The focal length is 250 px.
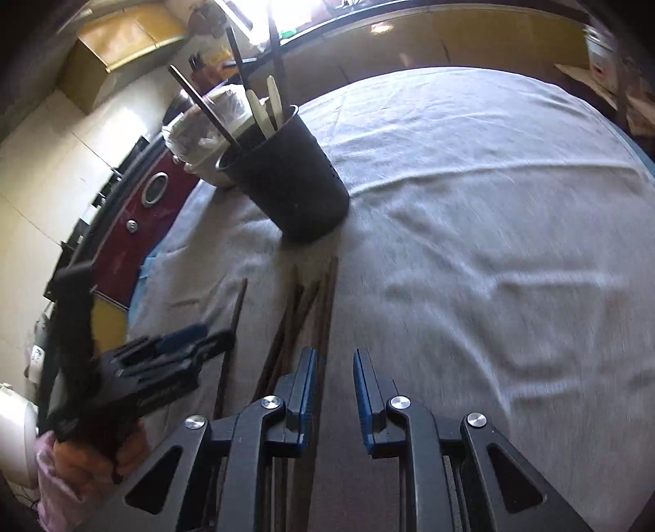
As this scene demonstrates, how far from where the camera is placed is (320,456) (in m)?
0.137

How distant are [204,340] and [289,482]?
12.8 centimetres

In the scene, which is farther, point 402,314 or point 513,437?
point 402,314

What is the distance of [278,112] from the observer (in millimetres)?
174

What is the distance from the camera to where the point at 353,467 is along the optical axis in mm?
125

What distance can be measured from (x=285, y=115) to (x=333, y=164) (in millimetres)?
111

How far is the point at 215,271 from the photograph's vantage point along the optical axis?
28.4 centimetres

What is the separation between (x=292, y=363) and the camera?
17.8cm

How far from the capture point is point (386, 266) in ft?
0.590

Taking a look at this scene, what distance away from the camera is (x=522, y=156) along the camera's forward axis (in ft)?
0.525

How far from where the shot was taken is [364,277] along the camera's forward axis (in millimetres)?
184

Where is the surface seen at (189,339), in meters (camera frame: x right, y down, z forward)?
(-0.140, 0.050, 0.215)

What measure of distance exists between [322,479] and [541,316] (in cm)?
17.1

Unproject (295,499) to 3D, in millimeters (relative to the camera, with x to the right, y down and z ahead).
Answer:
(-25, 143, 125)

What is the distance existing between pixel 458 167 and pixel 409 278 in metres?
0.123

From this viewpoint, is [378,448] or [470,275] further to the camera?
[470,275]

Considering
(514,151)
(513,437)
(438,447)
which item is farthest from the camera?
(514,151)
